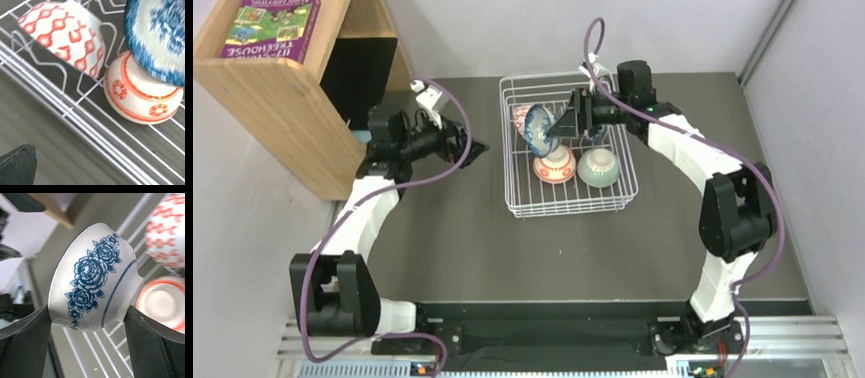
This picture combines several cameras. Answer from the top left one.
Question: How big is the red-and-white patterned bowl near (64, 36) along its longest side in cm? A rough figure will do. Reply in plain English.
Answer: Somewhere around 9 cm.

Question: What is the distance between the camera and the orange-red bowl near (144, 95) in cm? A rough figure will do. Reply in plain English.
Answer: Maybe 35 cm.

